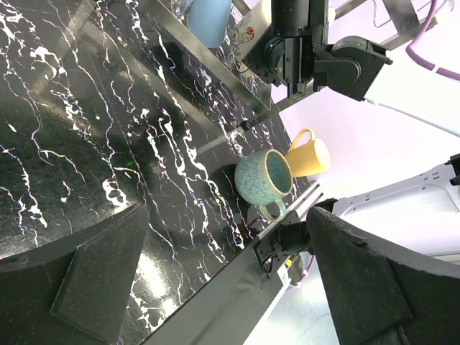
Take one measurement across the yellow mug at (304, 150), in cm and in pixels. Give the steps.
Physical size ≈ 11.9 cm
Edges: (297, 133), (315, 174)
Size in the image = √((315 - 297)² + (174 - 133)²) = 45 px
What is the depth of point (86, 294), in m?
0.086
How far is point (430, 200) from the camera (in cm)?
40.6
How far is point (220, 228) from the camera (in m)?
0.499
